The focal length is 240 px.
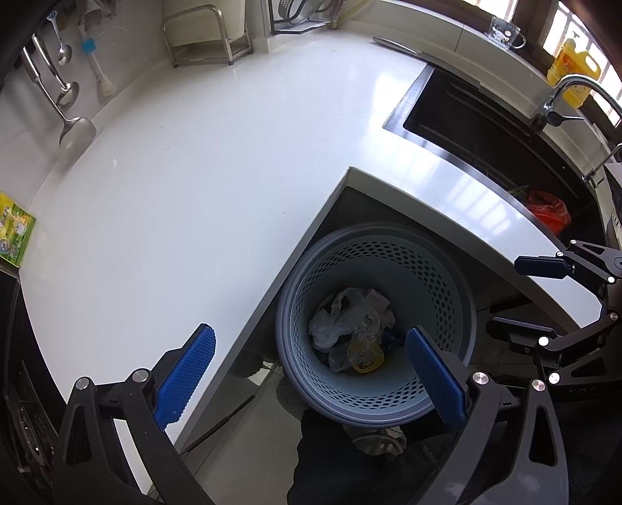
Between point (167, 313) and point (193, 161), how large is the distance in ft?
0.639

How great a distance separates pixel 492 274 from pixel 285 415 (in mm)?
868

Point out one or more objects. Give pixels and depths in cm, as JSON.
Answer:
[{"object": "white counter", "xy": [194, 194], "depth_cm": 24.7}, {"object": "blue-grey perforated waste bin", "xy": [428, 272], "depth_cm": 34.0}]

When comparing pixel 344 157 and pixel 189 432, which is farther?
pixel 344 157

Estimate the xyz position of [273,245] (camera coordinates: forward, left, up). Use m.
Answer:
(0.225, 0.036, 0.014)

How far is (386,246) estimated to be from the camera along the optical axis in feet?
1.125

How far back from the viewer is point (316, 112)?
29.5cm

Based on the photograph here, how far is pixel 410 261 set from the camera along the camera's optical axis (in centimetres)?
35.5

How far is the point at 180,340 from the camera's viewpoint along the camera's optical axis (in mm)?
192

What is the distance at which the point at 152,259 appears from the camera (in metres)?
0.220

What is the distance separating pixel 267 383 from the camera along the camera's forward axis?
84.2cm

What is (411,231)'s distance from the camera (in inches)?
11.83

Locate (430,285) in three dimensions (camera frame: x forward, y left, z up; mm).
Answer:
(357, -196, -42)

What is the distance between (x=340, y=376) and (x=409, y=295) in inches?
8.09

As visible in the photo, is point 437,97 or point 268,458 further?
point 268,458

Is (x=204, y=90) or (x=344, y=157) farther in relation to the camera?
(x=204, y=90)

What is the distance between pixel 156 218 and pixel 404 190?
290mm

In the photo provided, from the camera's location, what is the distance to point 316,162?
26.1 cm
